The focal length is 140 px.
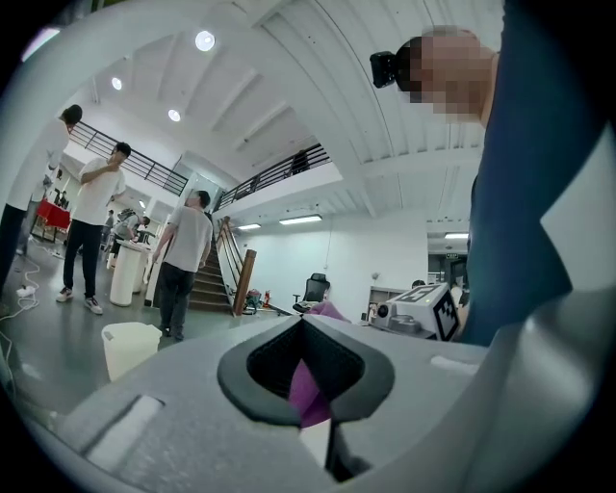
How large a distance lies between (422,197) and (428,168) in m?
0.945

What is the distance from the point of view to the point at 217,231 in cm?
475.3

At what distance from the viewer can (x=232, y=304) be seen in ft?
8.398

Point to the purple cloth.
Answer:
[308,390]

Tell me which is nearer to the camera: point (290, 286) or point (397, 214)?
point (397, 214)

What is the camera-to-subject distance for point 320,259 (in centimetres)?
328.2

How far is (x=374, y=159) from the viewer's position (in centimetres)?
173.9

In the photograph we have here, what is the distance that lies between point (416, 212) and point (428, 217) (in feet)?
1.883

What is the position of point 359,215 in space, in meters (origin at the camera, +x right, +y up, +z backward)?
(1.190, 0.645, -3.058)

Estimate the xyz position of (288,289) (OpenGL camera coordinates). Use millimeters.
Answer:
(-431, -1132, -3548)

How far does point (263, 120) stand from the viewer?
439.4 cm

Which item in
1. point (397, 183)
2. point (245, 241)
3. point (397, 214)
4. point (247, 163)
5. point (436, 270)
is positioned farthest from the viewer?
point (247, 163)

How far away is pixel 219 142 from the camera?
533.6 cm

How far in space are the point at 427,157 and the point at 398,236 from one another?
4.864 ft

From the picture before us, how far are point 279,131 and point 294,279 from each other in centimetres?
562.3

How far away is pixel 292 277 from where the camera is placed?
3583 millimetres

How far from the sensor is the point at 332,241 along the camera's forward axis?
3.260m

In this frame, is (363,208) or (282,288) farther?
(282,288)
